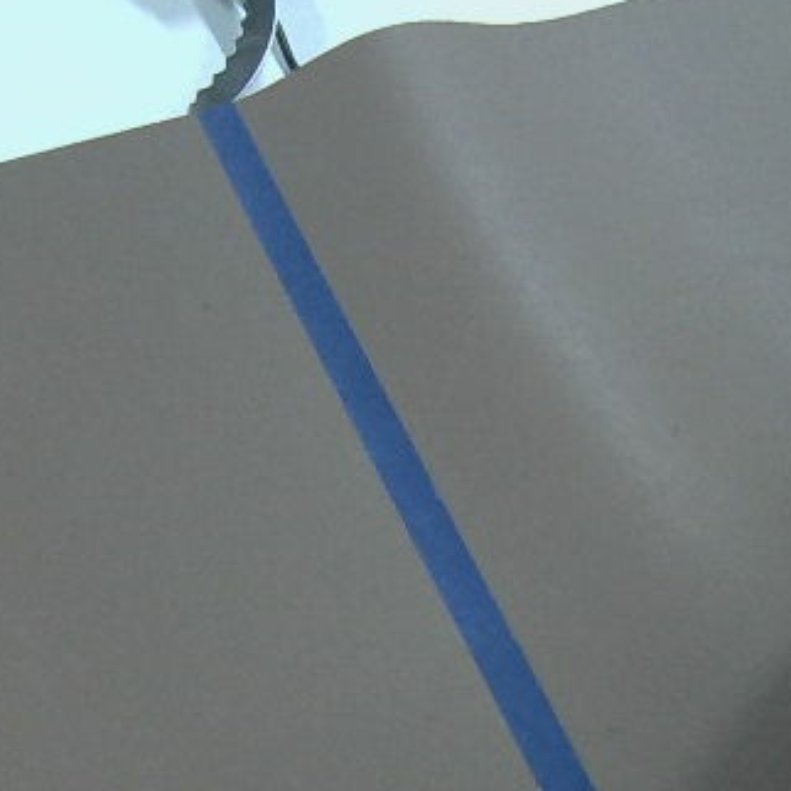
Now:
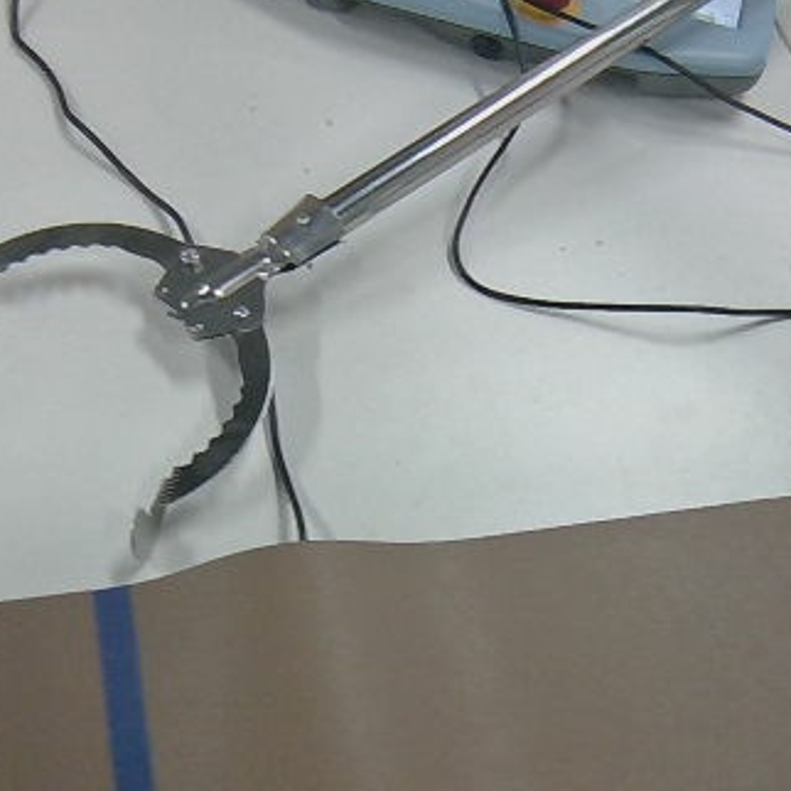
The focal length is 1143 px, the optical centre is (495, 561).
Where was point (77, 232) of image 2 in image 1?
out of view
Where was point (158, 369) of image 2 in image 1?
[146, 14]
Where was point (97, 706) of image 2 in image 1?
[241, 211]
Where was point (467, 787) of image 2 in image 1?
[634, 226]
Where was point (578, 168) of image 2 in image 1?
out of view
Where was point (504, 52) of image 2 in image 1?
out of view
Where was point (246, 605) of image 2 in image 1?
[360, 102]
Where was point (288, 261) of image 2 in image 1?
out of view
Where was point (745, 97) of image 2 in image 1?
out of view
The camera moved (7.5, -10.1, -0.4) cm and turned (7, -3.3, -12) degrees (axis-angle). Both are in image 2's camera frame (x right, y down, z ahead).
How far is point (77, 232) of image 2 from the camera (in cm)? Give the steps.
Same point in image 1: out of view, so can't triangulate
Estimated depth: about 50.3 cm
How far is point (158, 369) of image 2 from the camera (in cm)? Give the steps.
Same point in image 1: (146, 14)
Lens distortion: small
Without the rotation = (146, 14) rotated by (-7, 3.3, 12) degrees = (331, 133)
Disparity in y = 133 - 369 = -236 px
Pixels from centre = 133 - 561 = -428 px
Depth = (focal length * move down - pixels from centre * move ahead) / disparity = (1143 * (-10.1) - (-428) * (-0.4)) / (-236) = (-11544.3 - 171.2) / (-236) = -11715.5 / (-236) = 49.6 cm
